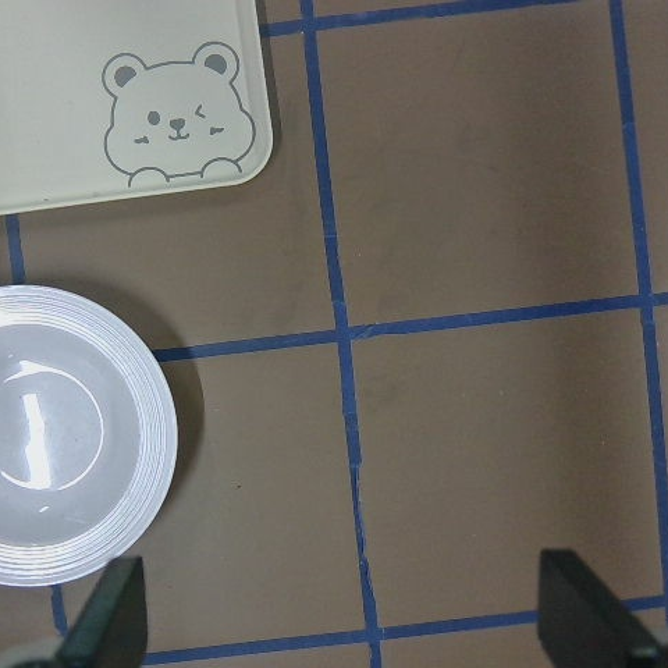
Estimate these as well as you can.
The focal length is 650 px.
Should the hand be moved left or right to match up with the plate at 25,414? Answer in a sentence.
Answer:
The side of the gripper that the plate at 25,414 is on is the left.
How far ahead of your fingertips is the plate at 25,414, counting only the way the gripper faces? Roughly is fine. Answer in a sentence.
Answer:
The approach depth from the fingertips to the plate at 25,414 is about 13 inches.
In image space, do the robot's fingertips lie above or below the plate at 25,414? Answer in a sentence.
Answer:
The robot's fingertips appear below the plate at 25,414 in the photo.
